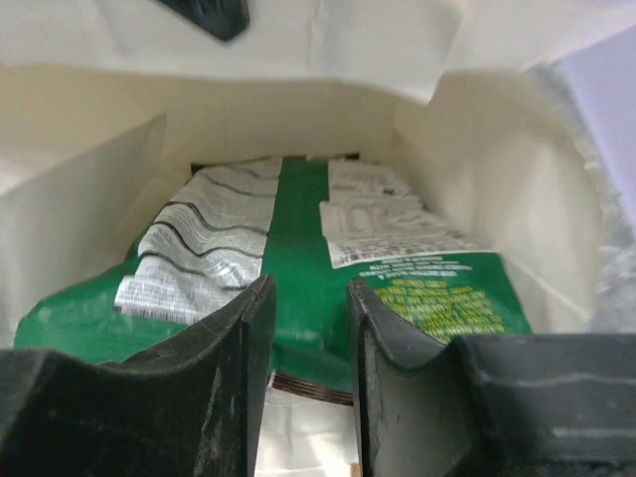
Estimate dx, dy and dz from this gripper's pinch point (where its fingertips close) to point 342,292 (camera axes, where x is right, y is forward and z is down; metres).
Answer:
(0.010, 0.011, 0.007)

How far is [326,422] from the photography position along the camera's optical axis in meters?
0.20

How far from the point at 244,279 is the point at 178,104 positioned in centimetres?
29.0

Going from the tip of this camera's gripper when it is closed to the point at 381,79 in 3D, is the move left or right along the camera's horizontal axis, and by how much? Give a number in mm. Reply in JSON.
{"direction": "right", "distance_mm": 23}

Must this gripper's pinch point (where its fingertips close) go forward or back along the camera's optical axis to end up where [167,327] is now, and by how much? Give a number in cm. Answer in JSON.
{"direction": "back", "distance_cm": 1.9}

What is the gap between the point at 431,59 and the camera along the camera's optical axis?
0.408 feet

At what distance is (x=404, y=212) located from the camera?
0.26m

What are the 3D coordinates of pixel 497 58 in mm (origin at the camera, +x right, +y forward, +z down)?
(52, 118, -54)

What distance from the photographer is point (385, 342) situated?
83 mm

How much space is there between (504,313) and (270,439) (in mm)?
124

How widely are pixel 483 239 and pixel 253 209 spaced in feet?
0.43

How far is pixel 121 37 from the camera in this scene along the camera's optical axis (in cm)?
12.6

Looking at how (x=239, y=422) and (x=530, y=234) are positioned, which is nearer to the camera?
(x=239, y=422)

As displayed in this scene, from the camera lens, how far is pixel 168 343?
3.26 inches

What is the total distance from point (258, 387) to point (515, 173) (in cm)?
13.3

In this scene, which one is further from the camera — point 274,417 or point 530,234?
point 274,417

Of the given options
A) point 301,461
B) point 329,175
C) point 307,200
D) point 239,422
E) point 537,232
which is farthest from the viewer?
point 329,175

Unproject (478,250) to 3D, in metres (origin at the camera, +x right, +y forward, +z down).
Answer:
(0.072, 0.182, 0.007)

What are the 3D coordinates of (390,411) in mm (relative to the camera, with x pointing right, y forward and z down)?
(11, 67, 30)

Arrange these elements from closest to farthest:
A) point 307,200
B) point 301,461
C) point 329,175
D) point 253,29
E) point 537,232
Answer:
point 253,29, point 537,232, point 301,461, point 307,200, point 329,175

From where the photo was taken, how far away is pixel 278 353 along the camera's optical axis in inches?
5.74

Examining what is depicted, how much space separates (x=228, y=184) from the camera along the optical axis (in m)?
0.27

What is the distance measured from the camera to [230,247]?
7.18 inches

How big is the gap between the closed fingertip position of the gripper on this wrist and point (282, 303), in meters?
0.02

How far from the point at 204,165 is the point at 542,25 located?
336 mm

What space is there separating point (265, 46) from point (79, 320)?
110 millimetres

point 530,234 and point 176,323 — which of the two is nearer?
point 176,323
